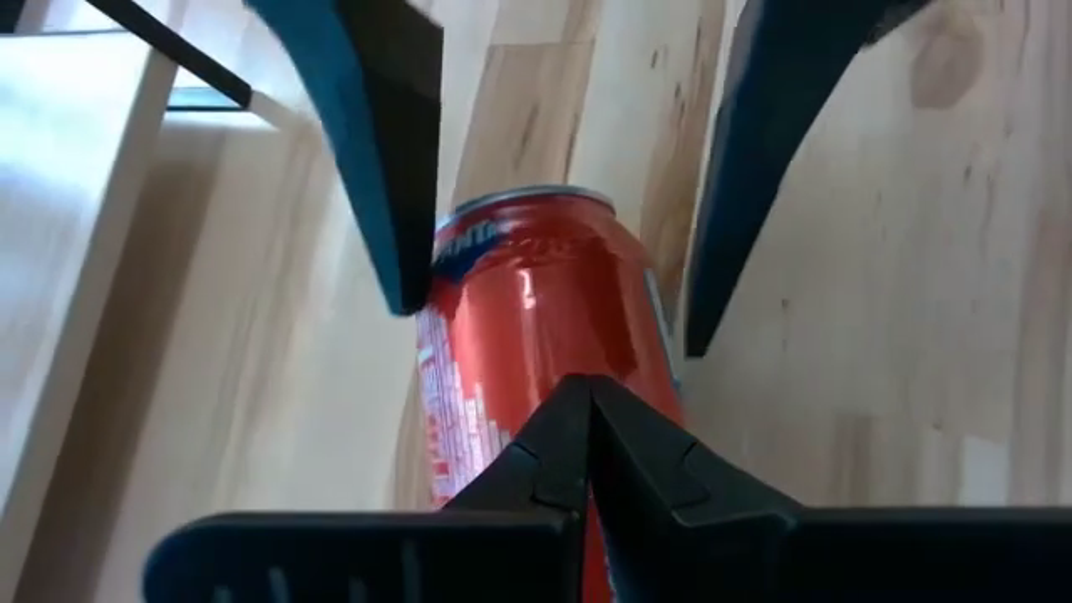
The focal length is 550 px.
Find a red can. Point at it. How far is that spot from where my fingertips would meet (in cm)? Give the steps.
Where the fingertips would meet: pixel (590, 401), depth: about 11.0 cm
Red can: pixel (541, 312), depth: about 11.9 cm
Ahead = object depth - fingertip depth = 11.9 - 11.0 = 0.9 cm
Right of the fingertips: about -1.0 cm
Down from the fingertips: about -1.8 cm
Total distance = sqrt(ahead^2 + right^2 + down^2) = sqrt(0.9^2 + (-1.0)^2 + (-1.8)^2) = 2.2 cm
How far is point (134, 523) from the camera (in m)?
0.223
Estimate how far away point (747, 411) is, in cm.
15.9
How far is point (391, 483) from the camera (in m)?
0.190
